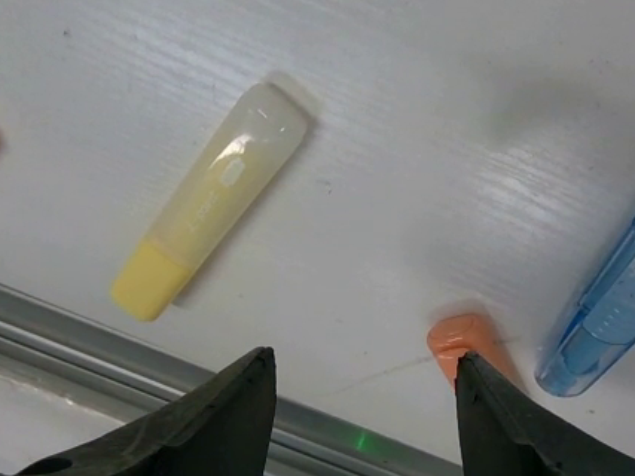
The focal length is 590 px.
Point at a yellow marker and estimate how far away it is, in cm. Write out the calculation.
Position in the image: (262, 131)
Endpoints: (181, 185), (235, 223)
Span in pixels = √((235 - 181)² + (223 - 185)²) = 66 px
Real span ≈ 2.3 cm
Distance from the camera = focal length · real span / span in pixels = 590 · 2.3 / 66 = 20.6 cm
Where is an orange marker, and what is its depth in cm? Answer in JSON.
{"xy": [454, 336], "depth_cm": 21.9}
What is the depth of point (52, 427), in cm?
33.5
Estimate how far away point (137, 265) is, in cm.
22.9
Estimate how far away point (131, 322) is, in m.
0.273
